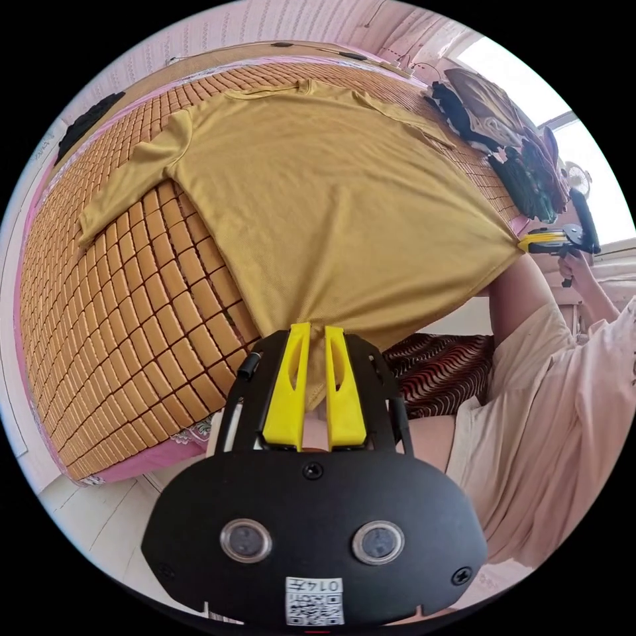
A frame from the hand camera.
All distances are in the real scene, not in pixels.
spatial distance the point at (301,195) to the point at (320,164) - 6 cm
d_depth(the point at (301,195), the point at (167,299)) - 3 cm
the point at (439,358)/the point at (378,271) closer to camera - the point at (378,271)
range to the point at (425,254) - 21 cm
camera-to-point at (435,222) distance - 22 cm
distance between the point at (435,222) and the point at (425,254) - 7 cm
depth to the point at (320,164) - 19 cm
